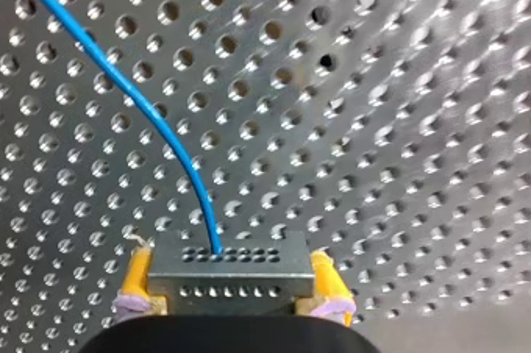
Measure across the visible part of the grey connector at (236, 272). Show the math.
True span ≈ 4.0 cm
Edge pixels: (149, 272), (313, 272)
Span in the image = 313 - 149 = 164 px
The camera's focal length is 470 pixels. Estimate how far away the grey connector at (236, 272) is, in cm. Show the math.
Depth = focal length · true span / span in the image = 470 · 4.0 / 164 = 11.5 cm
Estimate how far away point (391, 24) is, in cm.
19.4
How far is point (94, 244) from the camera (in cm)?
26.5
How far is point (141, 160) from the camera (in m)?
0.239
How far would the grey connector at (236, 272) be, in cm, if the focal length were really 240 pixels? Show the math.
Depth = focal length · true span / span in the image = 240 · 4.0 / 164 = 5.9 cm
